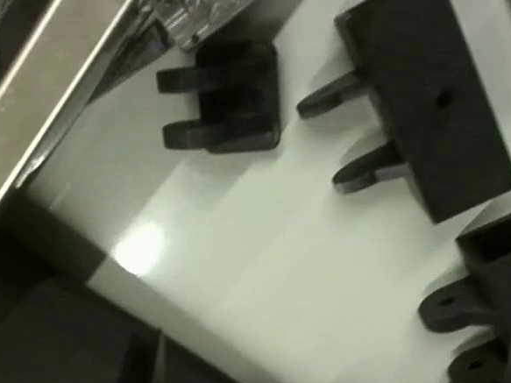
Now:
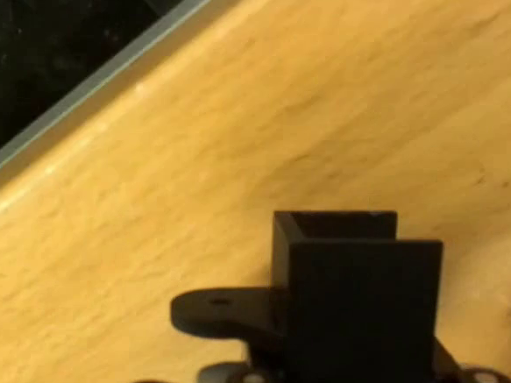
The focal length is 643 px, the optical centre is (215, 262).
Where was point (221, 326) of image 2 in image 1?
moved
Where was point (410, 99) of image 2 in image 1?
out of view
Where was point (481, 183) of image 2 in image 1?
out of view
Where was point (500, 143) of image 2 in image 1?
out of view
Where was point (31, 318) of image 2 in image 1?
out of view
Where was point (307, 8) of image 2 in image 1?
out of view
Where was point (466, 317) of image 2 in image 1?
out of view
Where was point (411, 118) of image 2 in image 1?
out of view
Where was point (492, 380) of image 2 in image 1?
on the gripper
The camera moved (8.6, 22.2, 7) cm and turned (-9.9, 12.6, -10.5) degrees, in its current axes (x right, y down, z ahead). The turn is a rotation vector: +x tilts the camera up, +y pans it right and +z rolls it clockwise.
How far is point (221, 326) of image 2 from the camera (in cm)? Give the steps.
In image 1: it moved, so can't triangulate
Depth: about 15.8 cm
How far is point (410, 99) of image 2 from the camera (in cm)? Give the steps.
In image 1: out of view, so can't triangulate
Depth: about 16.6 cm
